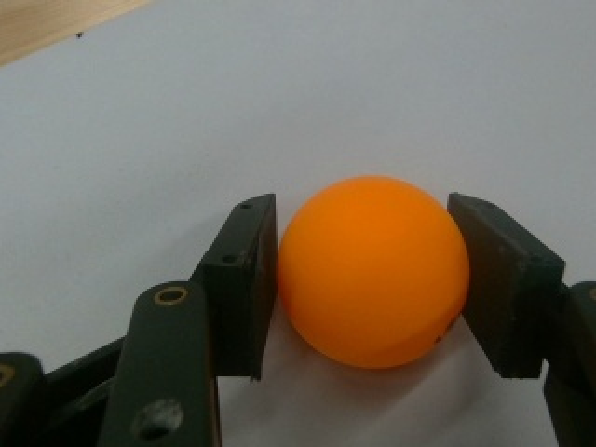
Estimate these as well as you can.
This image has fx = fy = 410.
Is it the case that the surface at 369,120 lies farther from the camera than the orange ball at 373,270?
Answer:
yes
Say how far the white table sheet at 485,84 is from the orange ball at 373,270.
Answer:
As the crow flies, the white table sheet at 485,84 to the orange ball at 373,270 is 0.102 m.
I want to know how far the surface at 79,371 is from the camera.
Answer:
From the lens, the surface at 79,371 is about 0.067 m away.
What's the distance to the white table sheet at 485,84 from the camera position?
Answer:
The image puts the white table sheet at 485,84 at a depth of 0.139 m.
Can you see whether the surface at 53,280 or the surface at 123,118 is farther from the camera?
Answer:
Seen from the camera, of the surface at 53,280 and the surface at 123,118 the further one is the surface at 123,118.
